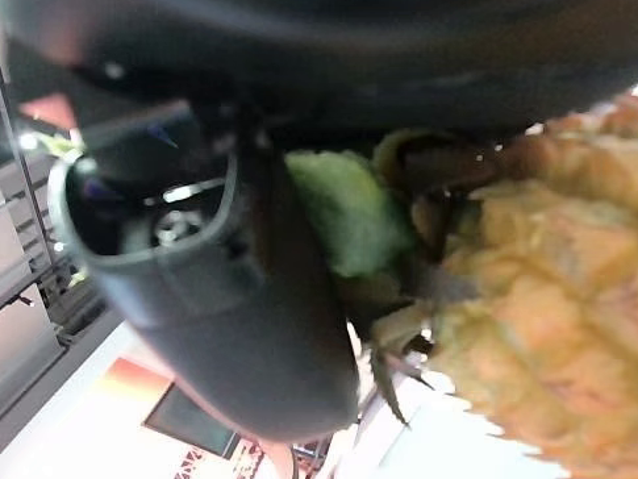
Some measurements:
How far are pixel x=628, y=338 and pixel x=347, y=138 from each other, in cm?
5.7
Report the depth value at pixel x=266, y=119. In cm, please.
6.0
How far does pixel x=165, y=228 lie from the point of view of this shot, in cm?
5.9
